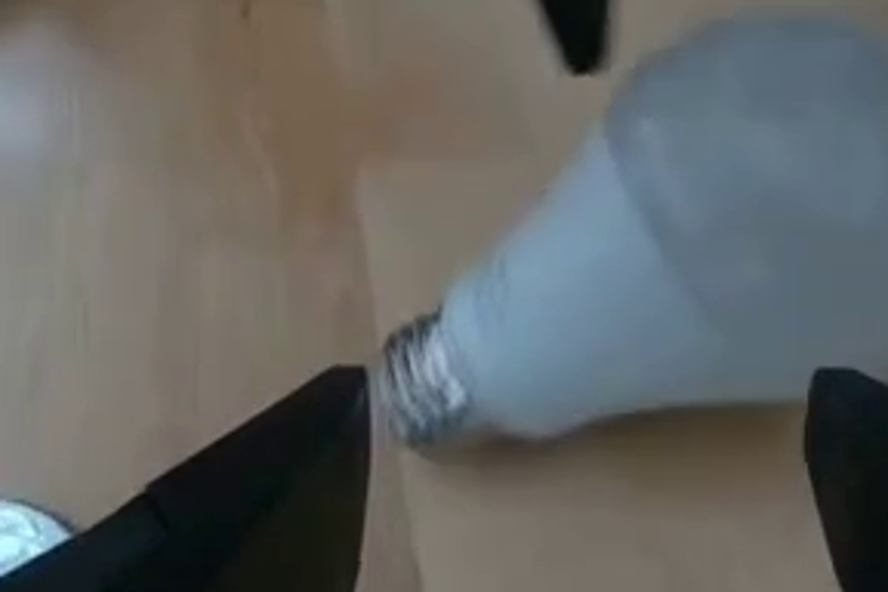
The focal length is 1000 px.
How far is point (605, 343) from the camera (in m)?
0.16
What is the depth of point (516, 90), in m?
0.24
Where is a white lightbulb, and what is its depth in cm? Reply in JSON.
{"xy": [738, 275], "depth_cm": 14.8}
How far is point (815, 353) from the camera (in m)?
0.15
